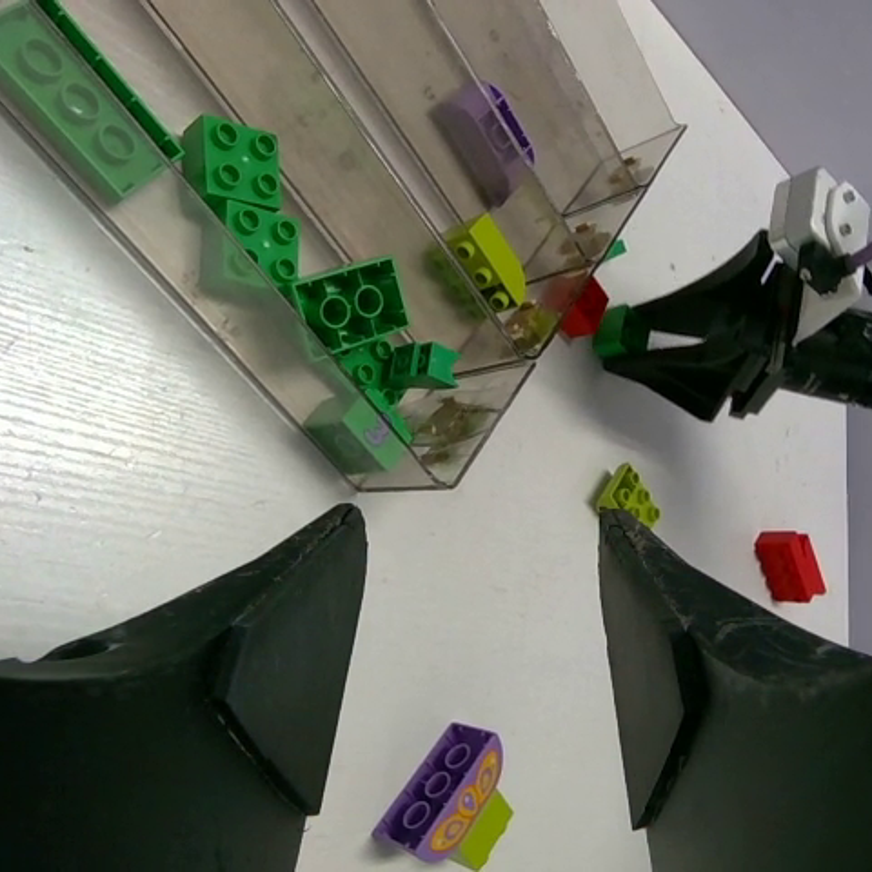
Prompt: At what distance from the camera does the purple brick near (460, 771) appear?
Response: About 33.0 cm

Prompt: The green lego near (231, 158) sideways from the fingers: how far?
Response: Left 10.4 cm

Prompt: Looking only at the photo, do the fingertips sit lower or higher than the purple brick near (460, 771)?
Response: Higher

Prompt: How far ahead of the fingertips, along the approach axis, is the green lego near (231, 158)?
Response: About 18.1 cm

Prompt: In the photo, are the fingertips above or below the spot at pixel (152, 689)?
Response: Above

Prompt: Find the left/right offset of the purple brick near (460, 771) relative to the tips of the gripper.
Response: Left 1.6 cm

